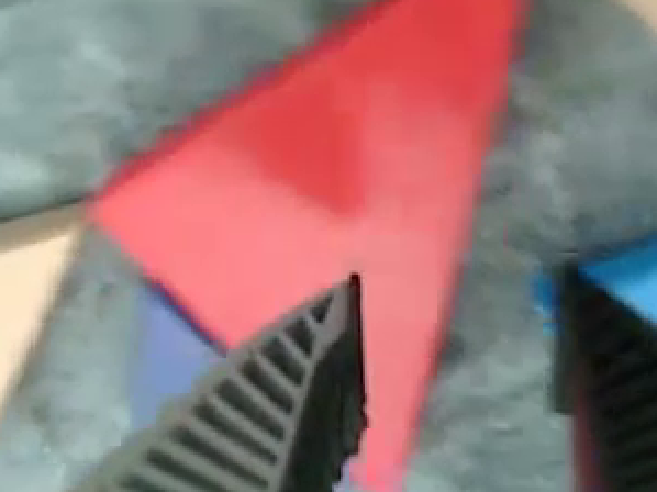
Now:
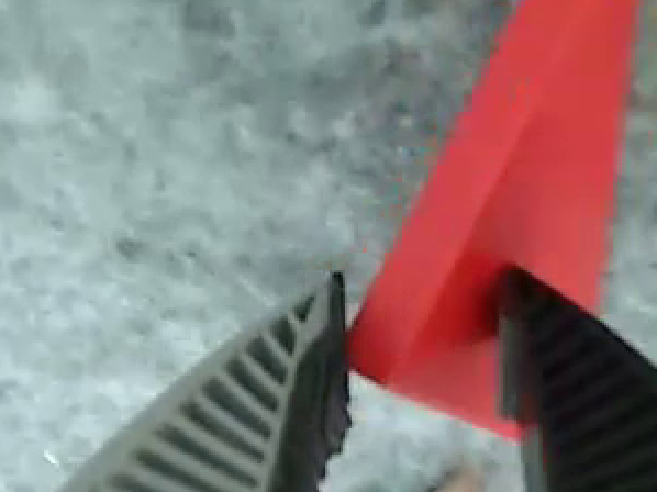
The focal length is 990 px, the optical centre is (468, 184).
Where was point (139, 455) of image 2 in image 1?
on the gripper
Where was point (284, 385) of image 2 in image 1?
on the gripper
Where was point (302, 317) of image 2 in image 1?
on the gripper
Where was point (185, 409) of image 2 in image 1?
on the gripper
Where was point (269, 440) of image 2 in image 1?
on the gripper
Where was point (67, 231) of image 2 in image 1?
out of view
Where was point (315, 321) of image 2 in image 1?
on the gripper
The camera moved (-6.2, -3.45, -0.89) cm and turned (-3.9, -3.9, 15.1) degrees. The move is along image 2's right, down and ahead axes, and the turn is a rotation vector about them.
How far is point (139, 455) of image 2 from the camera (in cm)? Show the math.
Same point in image 1: it moves with the camera, so can't triangulate
Depth ~ 9.3 cm
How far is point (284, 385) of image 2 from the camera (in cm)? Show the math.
Same point in image 1: it moves with the camera, so can't triangulate
Depth ~ 10.2 cm
